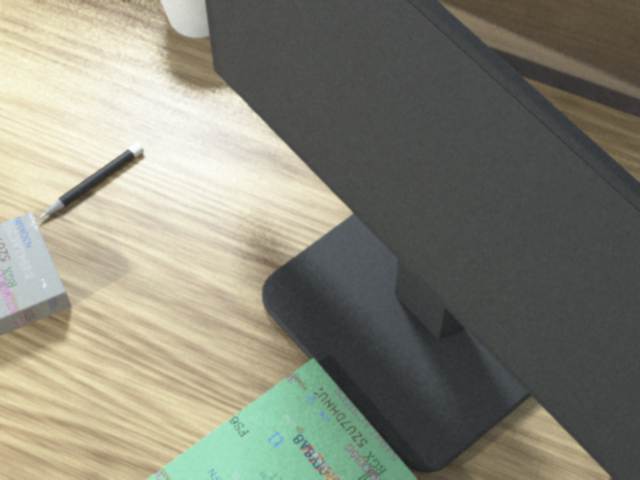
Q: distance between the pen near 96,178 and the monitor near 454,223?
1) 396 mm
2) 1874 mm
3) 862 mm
1)

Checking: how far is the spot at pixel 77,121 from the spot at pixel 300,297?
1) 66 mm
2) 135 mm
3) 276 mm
3)

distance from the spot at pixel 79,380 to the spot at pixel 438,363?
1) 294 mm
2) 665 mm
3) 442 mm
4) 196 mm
1)

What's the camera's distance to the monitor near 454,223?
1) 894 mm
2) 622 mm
1)

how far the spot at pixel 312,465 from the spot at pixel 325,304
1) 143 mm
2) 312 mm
1)

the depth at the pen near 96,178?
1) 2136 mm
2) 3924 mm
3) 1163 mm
3)

